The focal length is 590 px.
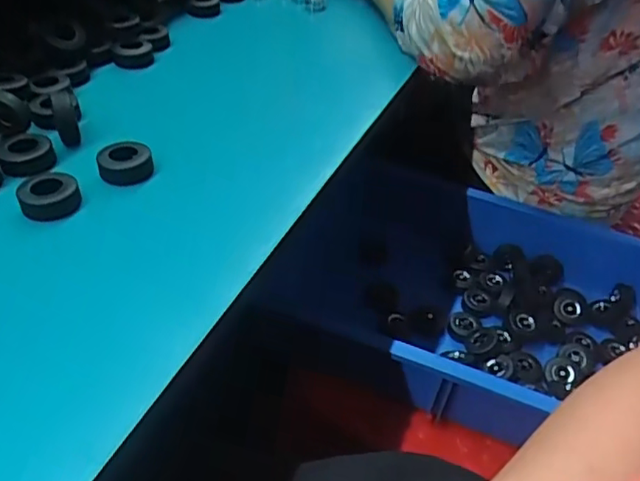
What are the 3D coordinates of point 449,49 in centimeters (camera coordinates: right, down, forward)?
(12.7, -18.7, 57.7)

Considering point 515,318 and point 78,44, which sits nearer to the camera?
point 78,44

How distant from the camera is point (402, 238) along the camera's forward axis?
72.9cm

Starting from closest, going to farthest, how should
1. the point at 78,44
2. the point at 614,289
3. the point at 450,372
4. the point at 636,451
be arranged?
the point at 636,451, the point at 450,372, the point at 78,44, the point at 614,289

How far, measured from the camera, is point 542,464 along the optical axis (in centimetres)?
31.6

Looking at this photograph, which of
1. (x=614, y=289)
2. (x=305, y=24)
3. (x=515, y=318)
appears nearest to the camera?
(x=515, y=318)

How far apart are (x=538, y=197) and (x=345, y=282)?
0.919 ft

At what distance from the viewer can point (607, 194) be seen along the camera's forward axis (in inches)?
29.13

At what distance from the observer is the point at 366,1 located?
2.680 ft

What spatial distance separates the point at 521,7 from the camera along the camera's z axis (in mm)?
588

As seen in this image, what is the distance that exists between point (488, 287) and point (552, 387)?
0.515 ft

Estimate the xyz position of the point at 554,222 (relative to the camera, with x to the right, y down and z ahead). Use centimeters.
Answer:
(30.1, -2.3, 75.3)

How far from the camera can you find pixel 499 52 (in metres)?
0.553

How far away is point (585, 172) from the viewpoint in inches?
28.26

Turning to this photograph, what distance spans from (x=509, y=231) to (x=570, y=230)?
7.5 cm

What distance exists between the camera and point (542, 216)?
75.5 cm

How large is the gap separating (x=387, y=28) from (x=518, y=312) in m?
0.363

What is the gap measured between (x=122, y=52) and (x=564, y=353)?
1.899ft

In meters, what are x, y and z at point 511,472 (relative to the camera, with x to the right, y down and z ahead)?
(0.103, 0.125, 0.318)

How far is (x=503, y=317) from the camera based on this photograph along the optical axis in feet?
2.183

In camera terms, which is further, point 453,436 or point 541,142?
point 541,142

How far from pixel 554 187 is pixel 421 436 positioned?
35.5 cm

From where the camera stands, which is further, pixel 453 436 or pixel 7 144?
pixel 453 436
